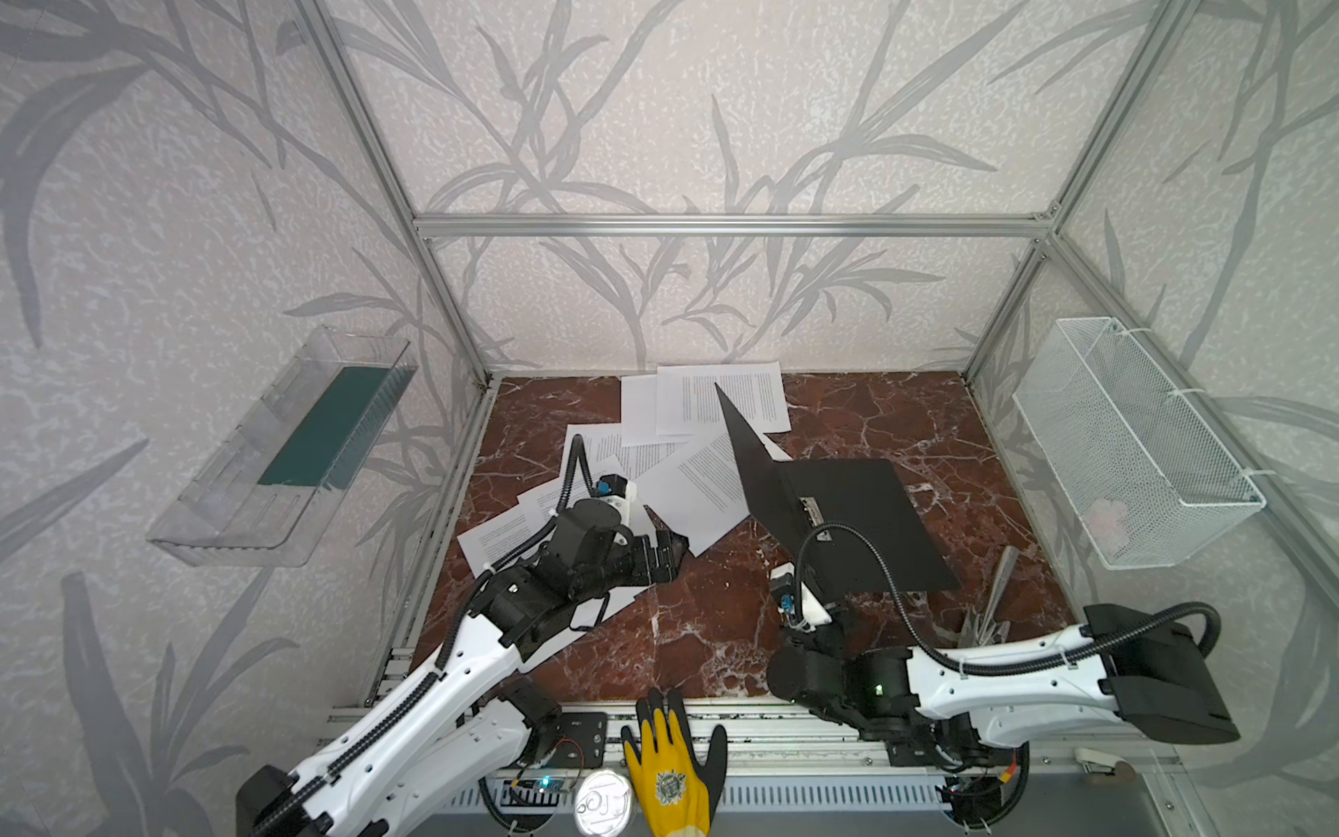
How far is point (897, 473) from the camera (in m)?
1.061
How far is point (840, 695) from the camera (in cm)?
57.5
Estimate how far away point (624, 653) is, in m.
0.840
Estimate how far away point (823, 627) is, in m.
0.672
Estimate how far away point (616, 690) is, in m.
0.807
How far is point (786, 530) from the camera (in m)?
0.972
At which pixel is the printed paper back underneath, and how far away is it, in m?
(639, 395), 1.189 m
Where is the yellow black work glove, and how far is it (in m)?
(661, 734), 0.739 m
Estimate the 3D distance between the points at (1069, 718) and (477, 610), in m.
0.619
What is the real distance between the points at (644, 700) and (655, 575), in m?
0.253
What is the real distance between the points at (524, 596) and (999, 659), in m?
0.487
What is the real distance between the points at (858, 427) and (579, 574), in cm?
76.1
